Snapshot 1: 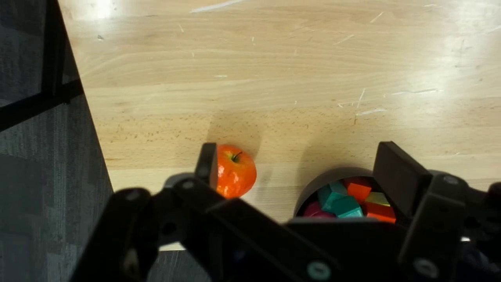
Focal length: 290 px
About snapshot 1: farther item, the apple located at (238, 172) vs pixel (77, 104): Pixel (77, 104)
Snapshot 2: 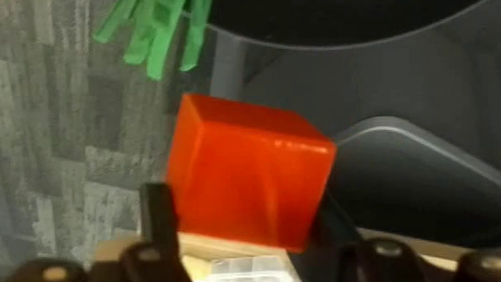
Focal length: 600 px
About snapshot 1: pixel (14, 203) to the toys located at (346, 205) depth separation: 104.5 centimeters
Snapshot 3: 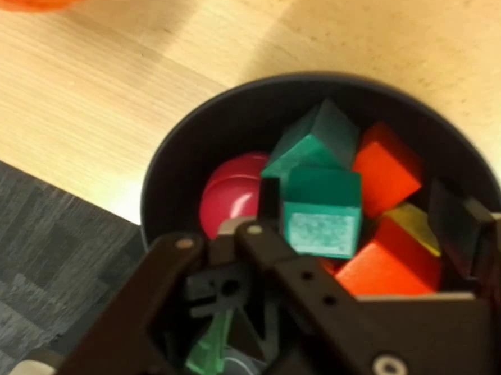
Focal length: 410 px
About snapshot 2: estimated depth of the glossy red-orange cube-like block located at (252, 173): 16.4 centimeters
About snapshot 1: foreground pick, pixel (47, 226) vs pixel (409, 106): Pixel (409, 106)
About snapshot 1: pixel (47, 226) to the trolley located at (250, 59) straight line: 161.4 centimeters
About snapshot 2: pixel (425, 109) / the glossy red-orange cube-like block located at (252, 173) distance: 108.4 centimeters
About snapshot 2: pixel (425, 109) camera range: 119.8 centimeters
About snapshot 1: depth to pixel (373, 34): 36.4 centimeters
